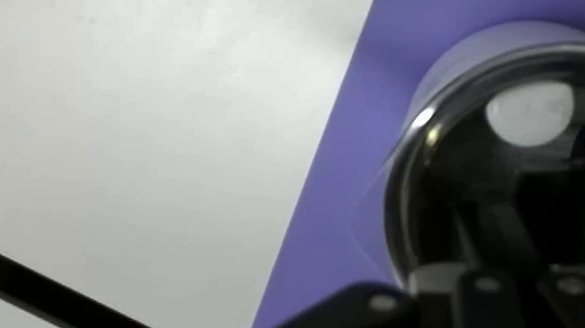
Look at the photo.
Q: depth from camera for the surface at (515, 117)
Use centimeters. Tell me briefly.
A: Relative to the camera, the surface at (515, 117) sits at a depth of 18.3 centimeters.
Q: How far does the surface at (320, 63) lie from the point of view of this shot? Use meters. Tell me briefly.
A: Measured from the camera, the surface at (320, 63) is 0.278 meters away.
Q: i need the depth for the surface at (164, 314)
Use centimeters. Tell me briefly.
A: Looking through the camera, the surface at (164, 314) is about 31.8 centimeters away.
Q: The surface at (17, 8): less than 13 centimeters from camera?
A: No
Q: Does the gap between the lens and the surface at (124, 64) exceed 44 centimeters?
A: No
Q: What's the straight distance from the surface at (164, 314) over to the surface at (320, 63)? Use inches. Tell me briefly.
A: A string stretched from the surface at (164, 314) to the surface at (320, 63) would measure 4.9 inches.
